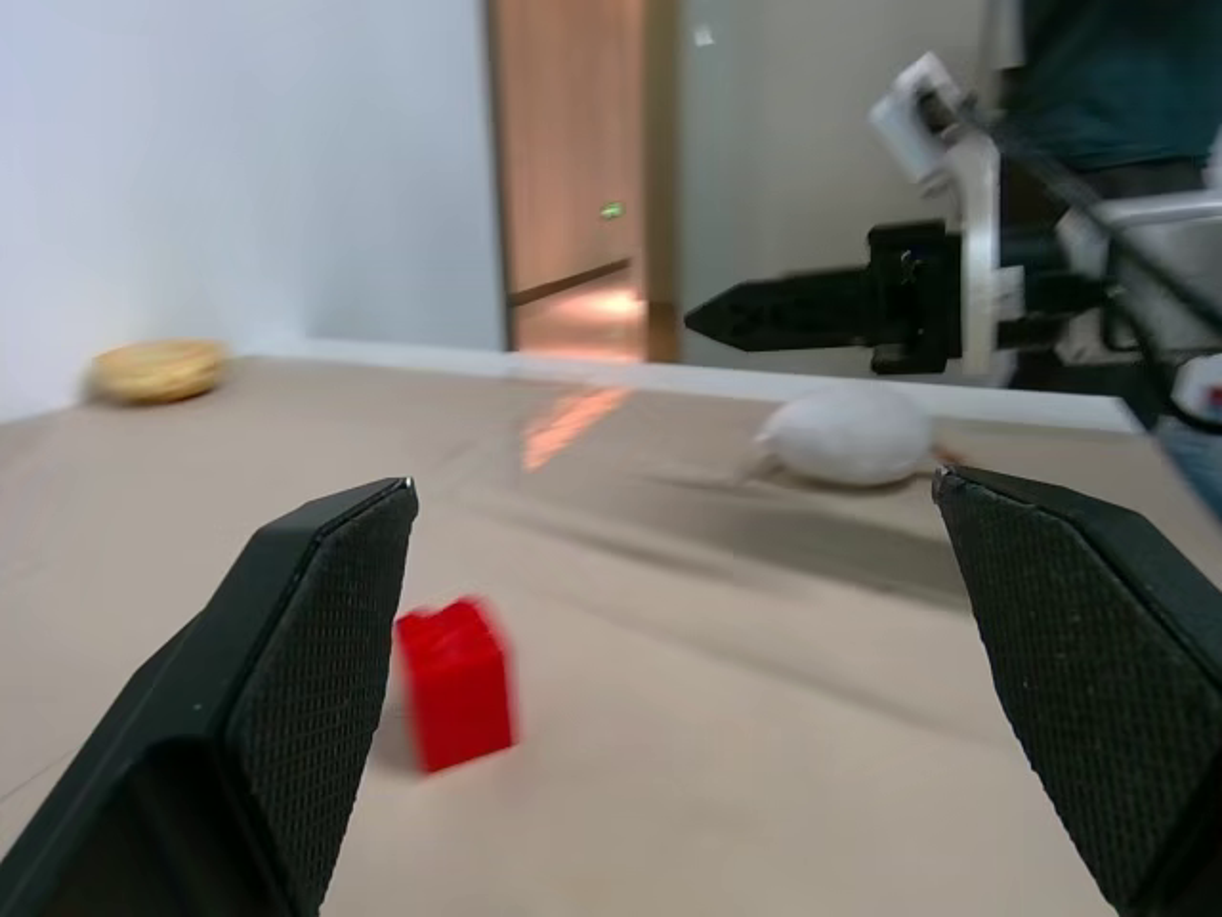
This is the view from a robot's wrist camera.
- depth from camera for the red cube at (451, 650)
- 222 millimetres or so.
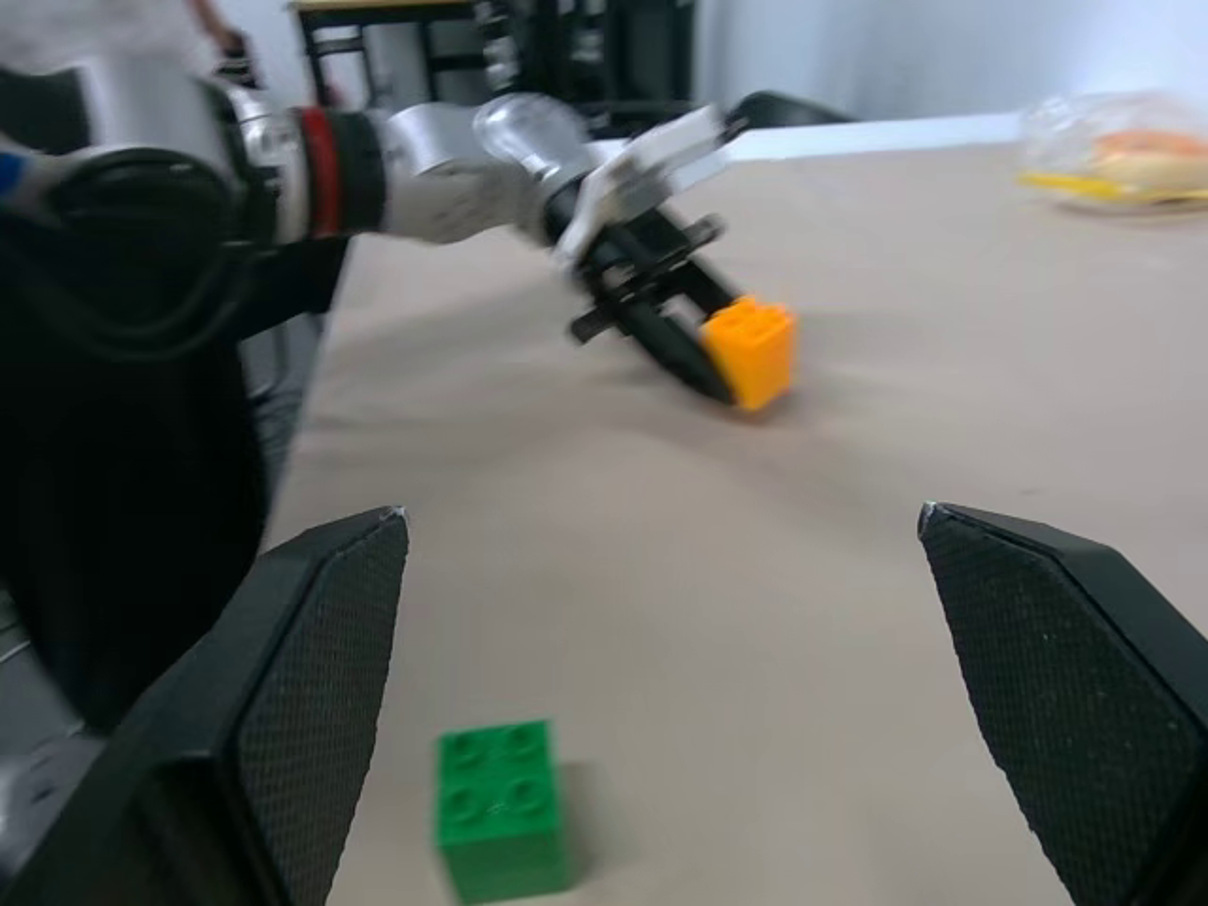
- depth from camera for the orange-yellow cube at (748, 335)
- 344 millimetres or so.
